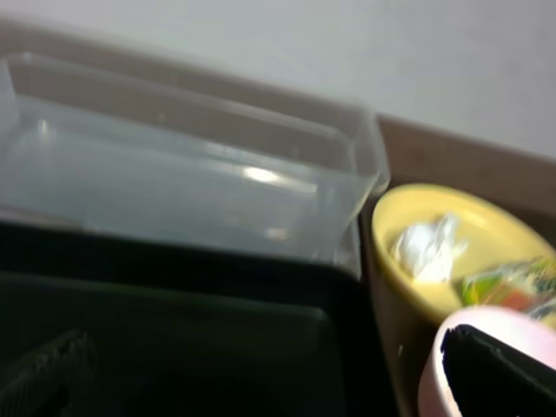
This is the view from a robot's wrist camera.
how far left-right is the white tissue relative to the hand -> 5.3 inches right
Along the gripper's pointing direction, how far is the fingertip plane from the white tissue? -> 7.8 inches
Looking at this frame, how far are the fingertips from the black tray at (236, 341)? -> 6.2 inches
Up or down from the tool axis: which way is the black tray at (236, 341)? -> down
